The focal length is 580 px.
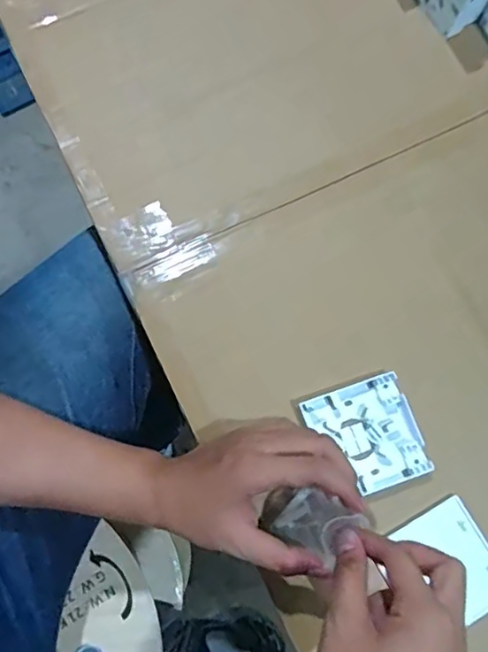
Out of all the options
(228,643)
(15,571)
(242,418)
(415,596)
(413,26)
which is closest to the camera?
(415,596)

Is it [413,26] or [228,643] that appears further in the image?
[228,643]

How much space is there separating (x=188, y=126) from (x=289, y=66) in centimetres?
11.7

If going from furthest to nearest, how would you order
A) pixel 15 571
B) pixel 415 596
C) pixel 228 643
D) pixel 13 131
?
pixel 13 131, pixel 228 643, pixel 15 571, pixel 415 596

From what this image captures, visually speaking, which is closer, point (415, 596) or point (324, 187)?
point (415, 596)

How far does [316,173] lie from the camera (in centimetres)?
54.6

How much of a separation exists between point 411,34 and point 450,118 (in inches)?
3.98

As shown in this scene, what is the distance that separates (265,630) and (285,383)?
54.7 cm

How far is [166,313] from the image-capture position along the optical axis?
50.1 centimetres

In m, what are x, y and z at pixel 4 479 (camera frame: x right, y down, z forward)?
(-0.159, 0.102, 0.371)

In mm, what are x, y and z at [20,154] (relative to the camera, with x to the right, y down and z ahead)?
(-520, -398, 1327)

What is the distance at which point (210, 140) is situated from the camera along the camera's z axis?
1.822ft

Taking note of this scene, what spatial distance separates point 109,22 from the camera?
0.575 meters

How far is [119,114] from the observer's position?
1.823ft

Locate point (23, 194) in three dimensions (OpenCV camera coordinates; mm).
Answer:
(-516, -307, 1329)

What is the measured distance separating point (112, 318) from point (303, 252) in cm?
18.1

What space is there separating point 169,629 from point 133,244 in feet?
1.697

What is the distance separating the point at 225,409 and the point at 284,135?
27.0cm

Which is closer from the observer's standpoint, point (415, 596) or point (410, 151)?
point (415, 596)

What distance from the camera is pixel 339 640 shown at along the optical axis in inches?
12.45

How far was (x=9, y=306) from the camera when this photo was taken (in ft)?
1.672

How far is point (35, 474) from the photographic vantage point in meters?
0.379

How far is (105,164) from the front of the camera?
1.764 feet
